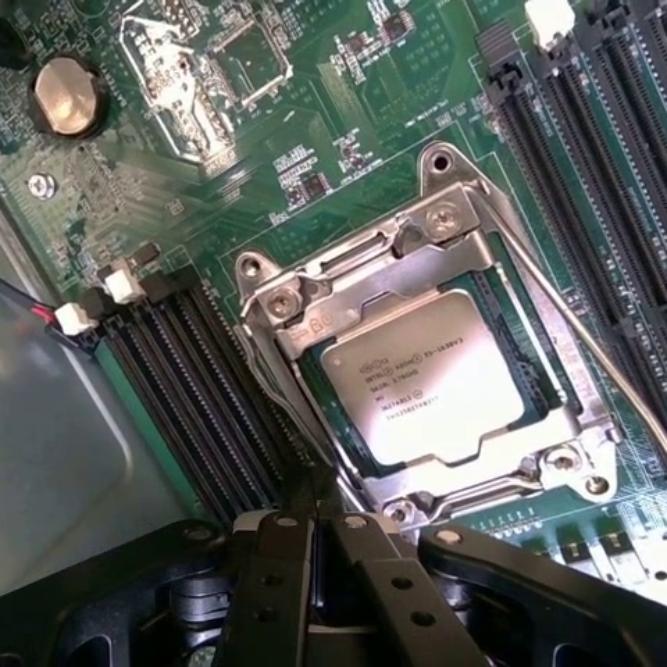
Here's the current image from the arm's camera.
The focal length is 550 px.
will need to grip the processor socket near x=420, y=375, how wide is it
Give it in inches. Tell me briefly.

The real width of the processor socket near x=420, y=375 is roughly 1.7 in.

What's the distance to the green motherboard near x=320, y=97 from the camera position? Give it in inches. Tell me briefly.

The distance from the camera to the green motherboard near x=320, y=97 is 5.5 in.

